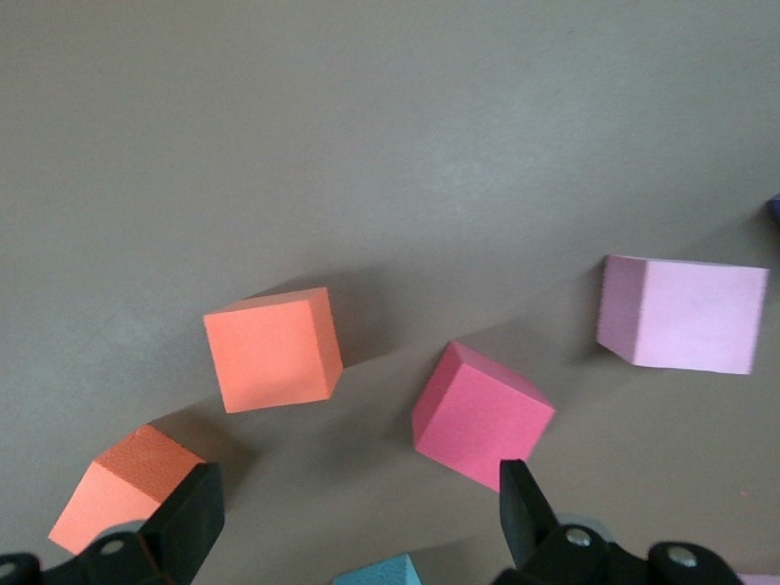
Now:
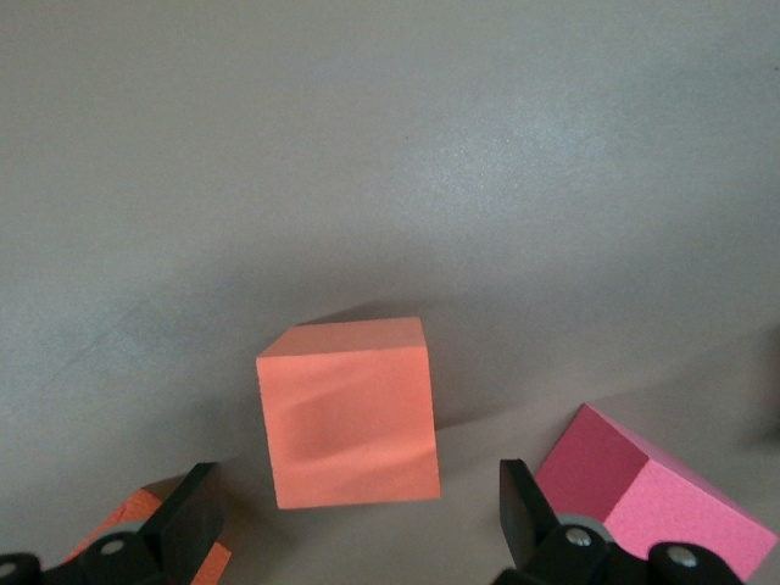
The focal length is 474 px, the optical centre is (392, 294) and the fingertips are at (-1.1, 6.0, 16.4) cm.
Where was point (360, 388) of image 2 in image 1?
[271, 331]
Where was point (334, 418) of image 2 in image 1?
[256, 352]
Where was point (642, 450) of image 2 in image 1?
[463, 359]
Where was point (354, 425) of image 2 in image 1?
[269, 356]
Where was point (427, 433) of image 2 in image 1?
[315, 356]
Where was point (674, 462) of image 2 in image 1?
[497, 368]
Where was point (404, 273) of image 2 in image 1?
[312, 257]
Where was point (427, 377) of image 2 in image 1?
[313, 320]
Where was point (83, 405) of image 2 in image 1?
[102, 367]
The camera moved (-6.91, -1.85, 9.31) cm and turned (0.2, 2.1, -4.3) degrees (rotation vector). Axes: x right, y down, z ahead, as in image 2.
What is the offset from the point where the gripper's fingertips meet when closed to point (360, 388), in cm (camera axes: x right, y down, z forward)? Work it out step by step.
Match in image 1: (271, 331)
Lens distortion: small
With the camera's turn undone = (271, 331) rotated by (-0.2, -2.1, 4.3) degrees = (250, 323)
Shift in x = 250 − 360 = -110 px
Pixels from centre = 250 − 392 = -142 px
Depth = (focal length × move right − pixels from centre × move ahead) / shift = (474 × (-6.91) − (-142) × 9.31) / (-110) = (-3275.34 − (-1322.02)) / (-110) = -1953.32 / (-110) = 17.8 cm
Right of the camera = (x − centre x) × depth / focal length = (360 − 392) × 17.8 / 474 = -1.2 cm
Down from the camera = (y − centre y) × depth / focal length = (388 − 294) × 17.8 / 474 = 3.5 cm
From the fingertips = (right, down, depth) − fingertips = (-1.2, 3.5, 17.8) − (-1.1, 6.0, 16.4) = (-0.1, -2.5, 1.4) cm
Between the fingers? no
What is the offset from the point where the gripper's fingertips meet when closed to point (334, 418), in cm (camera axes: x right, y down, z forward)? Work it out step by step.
Match in image 1: (256, 352)
Lens distortion: small
With the camera's turn undone = (256, 352) rotated by (-0.2, -2.1, 4.3) degrees = (233, 343)
Shift in x = 233 − 334 = -101 px
Pixels from centre = 233 − 392 = -159 px
Depth = (focal length × move right − pixels from centre × move ahead) / shift = (474 × (-6.91) − (-159) × 9.31) / (-101) = (-3275.34 − (-1480.29)) / (-101) = -1795.05 / (-101) = 17.8 cm
Right of the camera = (x − centre x) × depth / focal length = (334 − 392) × 17.8 / 474 = -2.2 cm
Down from the camera = (y − centre y) × depth / focal length = (418 − 294) × 17.8 / 474 = 4.7 cm
From the fingertips = (right, down, depth) − fingertips = (-2.2, 4.7, 17.8) − (-1.1, 6.0, 16.4) = (-1.1, -1.3, 1.4) cm
Between the fingers? no
